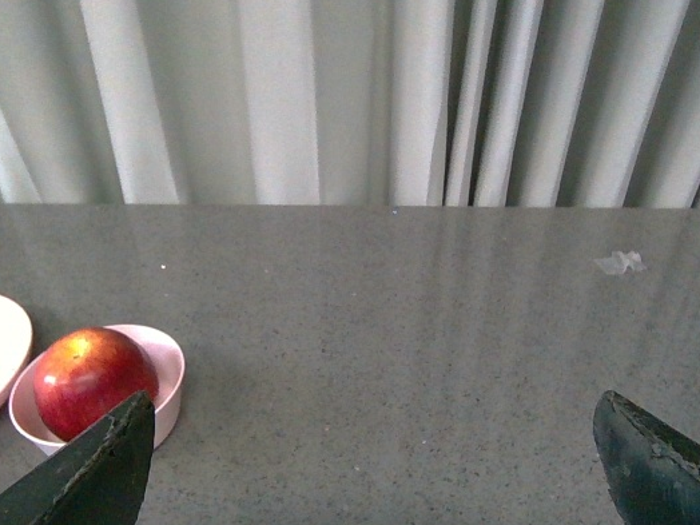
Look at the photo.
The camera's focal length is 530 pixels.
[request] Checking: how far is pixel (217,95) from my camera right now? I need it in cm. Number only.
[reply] 66.1
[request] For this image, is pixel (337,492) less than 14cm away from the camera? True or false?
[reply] false
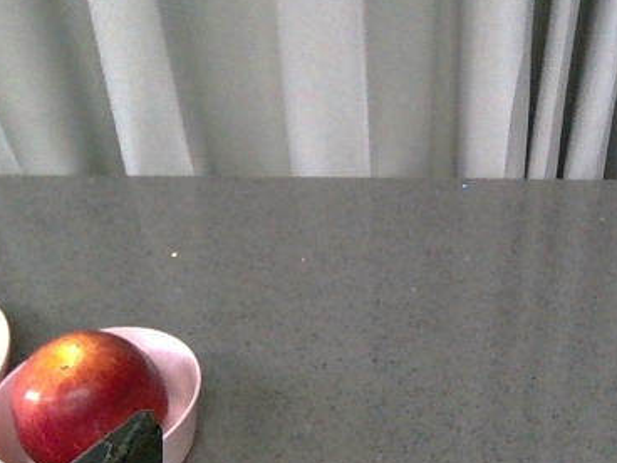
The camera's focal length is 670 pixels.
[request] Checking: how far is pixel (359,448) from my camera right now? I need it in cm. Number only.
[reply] 39.0
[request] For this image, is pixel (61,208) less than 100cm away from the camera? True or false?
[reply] true
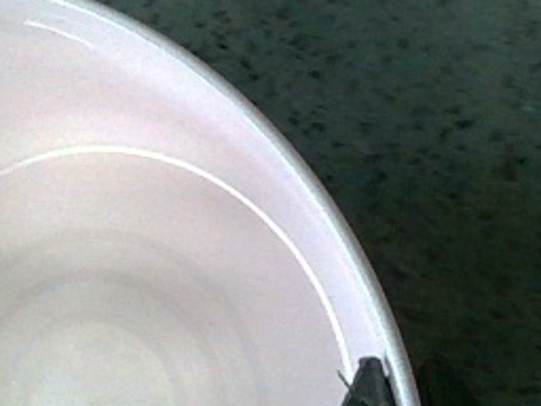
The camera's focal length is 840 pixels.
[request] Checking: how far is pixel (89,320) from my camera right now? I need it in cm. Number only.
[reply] 14.1
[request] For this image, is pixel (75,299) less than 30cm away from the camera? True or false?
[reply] true
